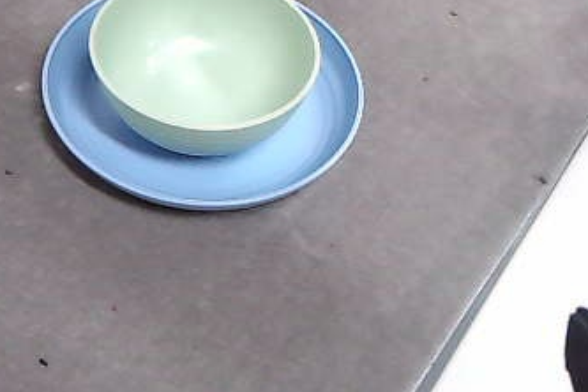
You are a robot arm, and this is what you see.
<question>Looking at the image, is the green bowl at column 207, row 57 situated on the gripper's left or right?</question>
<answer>Left.</answer>
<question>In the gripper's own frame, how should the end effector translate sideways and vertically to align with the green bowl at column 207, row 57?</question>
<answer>Left: 45 millimetres and down: 62 millimetres.</answer>
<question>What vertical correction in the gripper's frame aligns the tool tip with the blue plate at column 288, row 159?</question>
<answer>Down: 112 millimetres.</answer>
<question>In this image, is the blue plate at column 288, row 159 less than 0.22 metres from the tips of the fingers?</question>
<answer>No.</answer>
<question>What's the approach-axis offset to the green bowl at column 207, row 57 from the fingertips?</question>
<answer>411 millimetres.</answer>
